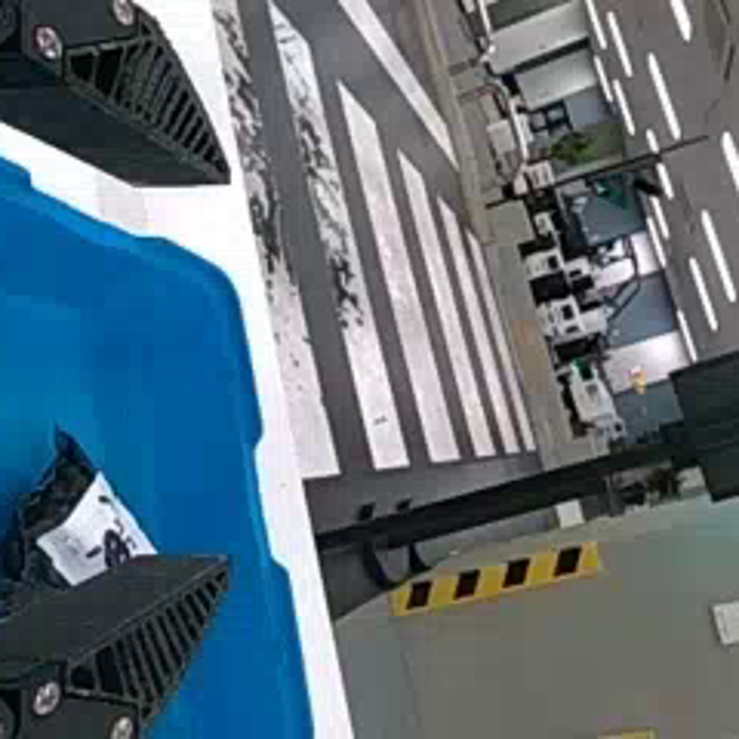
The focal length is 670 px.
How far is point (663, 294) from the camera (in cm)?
870.0
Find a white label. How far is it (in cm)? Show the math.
Position in the image: (96, 540)
Opposite edges: (56, 565), (128, 512)
Apparent size = √((128 − 56)² + (565 − 512)²) = 89 px
Actual size ≈ 4.7 cm
Depth = focal length × actual size ÷ apparent size = 670 × 4.7 ÷ 89 = 35.4 cm
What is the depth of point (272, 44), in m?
3.015
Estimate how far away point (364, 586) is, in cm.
235.5
